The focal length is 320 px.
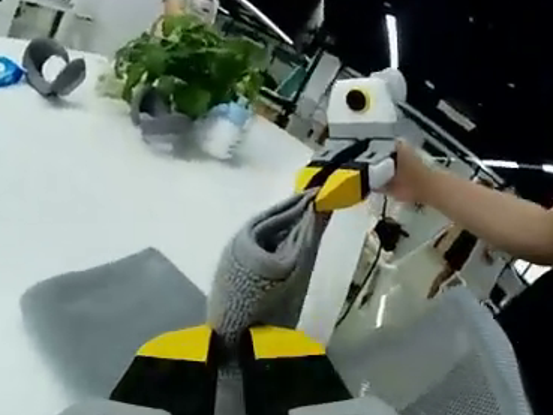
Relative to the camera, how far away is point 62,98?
1.747ft

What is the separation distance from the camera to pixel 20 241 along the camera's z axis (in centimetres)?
22.9

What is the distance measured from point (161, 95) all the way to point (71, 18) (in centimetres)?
288.8

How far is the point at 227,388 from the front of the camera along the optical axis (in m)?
0.246

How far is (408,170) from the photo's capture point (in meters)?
0.342

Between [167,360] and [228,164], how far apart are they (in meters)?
0.713

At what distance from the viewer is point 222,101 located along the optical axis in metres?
0.686

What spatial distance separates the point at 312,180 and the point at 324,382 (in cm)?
19.9

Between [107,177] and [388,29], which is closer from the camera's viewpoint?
[107,177]

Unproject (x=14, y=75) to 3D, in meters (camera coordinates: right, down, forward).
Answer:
(-0.527, -0.259, 0.435)

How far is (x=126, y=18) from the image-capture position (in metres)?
2.506

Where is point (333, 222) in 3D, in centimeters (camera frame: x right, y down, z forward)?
(15.4, 4.2, 85.1)

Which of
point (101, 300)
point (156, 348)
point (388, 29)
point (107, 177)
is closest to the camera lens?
point (156, 348)

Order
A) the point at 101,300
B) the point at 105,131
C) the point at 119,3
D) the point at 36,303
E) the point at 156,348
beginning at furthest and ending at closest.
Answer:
1. the point at 119,3
2. the point at 105,131
3. the point at 101,300
4. the point at 36,303
5. the point at 156,348

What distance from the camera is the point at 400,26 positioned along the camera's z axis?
3.455 meters

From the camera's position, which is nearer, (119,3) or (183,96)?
(183,96)

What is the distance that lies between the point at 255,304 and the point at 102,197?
0.346 meters

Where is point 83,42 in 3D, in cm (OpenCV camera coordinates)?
(-191.3, -163.5, 242.0)

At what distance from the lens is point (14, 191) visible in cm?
26.7

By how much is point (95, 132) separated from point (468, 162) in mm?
5820

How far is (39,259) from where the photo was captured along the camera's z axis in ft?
0.758

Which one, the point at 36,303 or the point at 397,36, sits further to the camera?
the point at 397,36

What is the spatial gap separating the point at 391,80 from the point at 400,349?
0.297 meters
